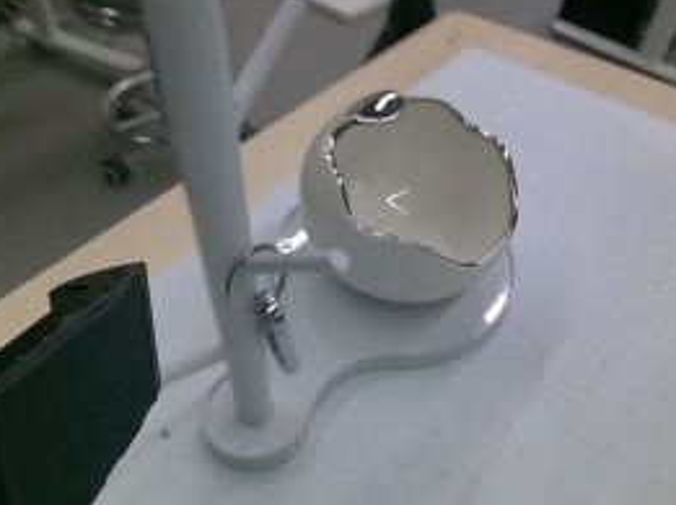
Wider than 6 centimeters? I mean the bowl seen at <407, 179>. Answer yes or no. Yes
